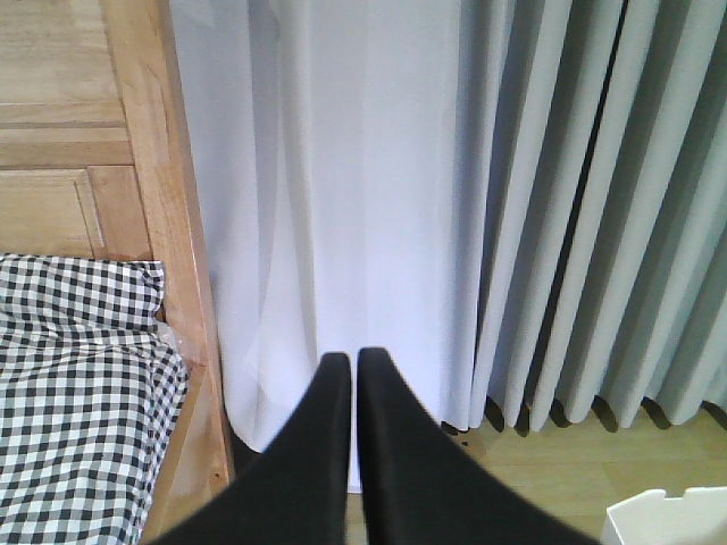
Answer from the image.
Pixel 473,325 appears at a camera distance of 115 centimetres.
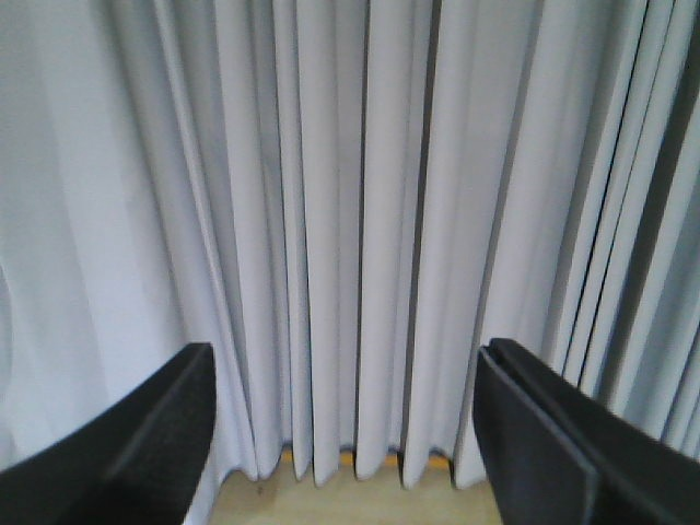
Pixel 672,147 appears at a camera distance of 91 centimetres.
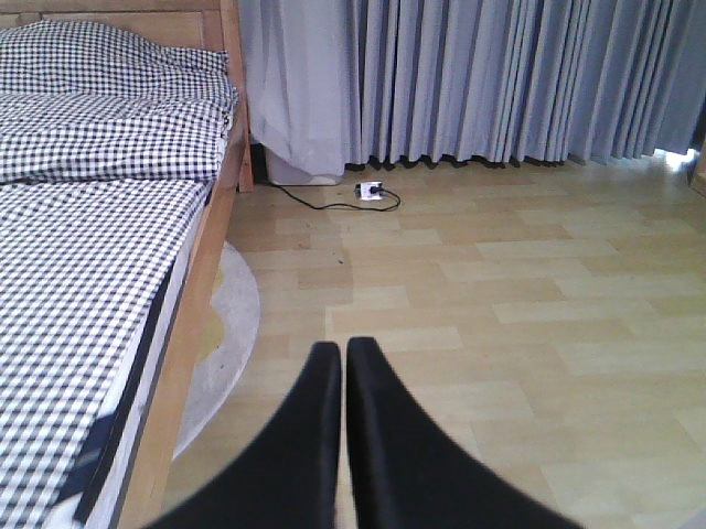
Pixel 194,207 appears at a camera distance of 126 centimetres.
